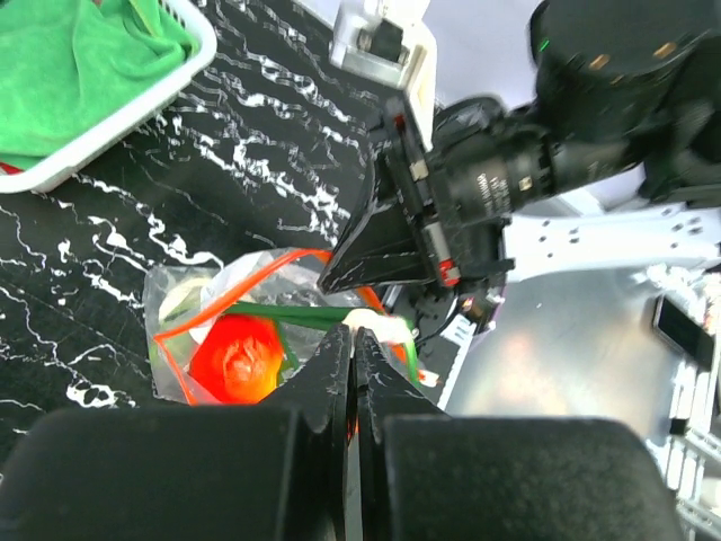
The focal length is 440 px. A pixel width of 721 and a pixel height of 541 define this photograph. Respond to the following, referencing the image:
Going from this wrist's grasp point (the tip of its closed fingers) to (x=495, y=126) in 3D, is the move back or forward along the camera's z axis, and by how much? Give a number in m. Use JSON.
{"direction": "forward", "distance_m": 0.090}

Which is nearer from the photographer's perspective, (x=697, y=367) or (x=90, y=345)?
(x=90, y=345)

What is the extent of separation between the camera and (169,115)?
516 millimetres

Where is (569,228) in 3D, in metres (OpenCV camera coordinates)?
(0.208, -0.047, 0.439)

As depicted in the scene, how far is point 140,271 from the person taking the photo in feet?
1.526

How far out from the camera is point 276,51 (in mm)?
591

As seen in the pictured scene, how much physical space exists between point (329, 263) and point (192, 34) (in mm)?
316

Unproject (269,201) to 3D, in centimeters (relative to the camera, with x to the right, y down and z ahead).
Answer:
(-11.3, -9.0, 53.7)

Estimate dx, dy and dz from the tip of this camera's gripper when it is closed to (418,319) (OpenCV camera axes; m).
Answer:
(0.073, 0.038, 0.409)

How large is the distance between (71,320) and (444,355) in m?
0.422

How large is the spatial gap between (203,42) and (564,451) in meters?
0.505

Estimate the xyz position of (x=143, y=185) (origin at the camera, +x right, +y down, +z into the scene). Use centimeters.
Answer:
(-24.4, -10.0, 48.7)

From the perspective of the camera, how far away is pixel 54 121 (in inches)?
15.54

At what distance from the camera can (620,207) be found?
718 millimetres

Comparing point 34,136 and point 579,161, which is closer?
point 579,161

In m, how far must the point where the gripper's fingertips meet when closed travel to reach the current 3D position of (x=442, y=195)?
0.110

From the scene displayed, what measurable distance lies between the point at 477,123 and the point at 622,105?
7.8 centimetres

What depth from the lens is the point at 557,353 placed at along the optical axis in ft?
2.097

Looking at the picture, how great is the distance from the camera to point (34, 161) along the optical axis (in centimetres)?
39.8

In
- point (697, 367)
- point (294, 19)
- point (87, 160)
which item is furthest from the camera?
point (697, 367)

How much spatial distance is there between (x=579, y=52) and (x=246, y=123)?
18.00 inches

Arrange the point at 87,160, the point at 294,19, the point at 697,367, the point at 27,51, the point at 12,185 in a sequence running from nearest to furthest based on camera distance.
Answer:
the point at 12,185, the point at 27,51, the point at 87,160, the point at 294,19, the point at 697,367

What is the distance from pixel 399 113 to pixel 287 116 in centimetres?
37.6

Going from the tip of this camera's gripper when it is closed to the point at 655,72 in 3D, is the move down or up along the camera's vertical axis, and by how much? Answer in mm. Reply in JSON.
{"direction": "up", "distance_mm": 94}

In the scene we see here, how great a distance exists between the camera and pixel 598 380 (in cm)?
65.6

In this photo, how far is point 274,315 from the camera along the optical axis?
30.3cm
